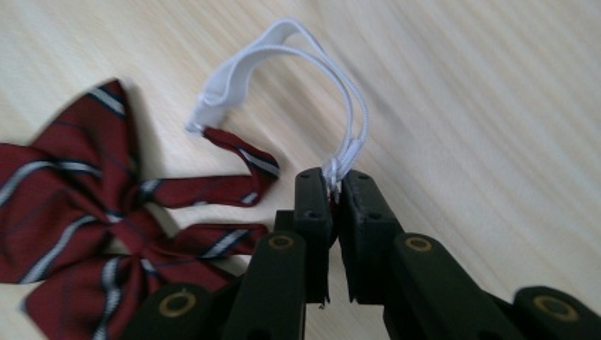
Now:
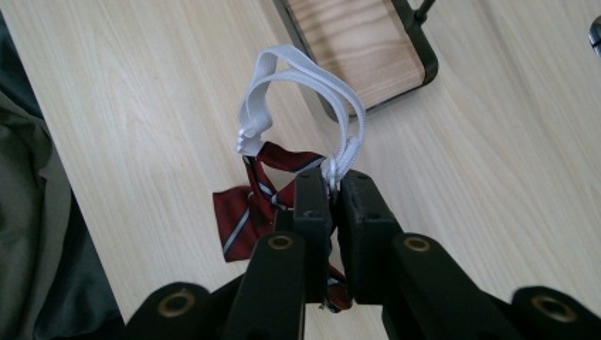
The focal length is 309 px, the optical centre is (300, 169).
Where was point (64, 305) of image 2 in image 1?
out of view
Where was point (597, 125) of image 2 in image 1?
out of view
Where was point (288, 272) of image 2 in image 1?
on the gripper
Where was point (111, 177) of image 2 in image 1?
out of view
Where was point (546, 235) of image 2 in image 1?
out of view
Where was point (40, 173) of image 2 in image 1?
out of view
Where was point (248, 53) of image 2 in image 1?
out of view
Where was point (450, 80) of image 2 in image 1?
out of view
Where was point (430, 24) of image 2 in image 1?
out of view
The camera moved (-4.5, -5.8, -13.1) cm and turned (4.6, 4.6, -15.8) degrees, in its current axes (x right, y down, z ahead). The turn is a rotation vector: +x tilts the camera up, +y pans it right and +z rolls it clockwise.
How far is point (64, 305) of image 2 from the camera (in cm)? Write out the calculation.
Match in image 1: out of view, so can't triangulate
Depth ≈ 35.0 cm
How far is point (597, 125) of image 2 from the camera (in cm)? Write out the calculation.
Match in image 1: out of view, so can't triangulate
Depth ≈ 29.0 cm
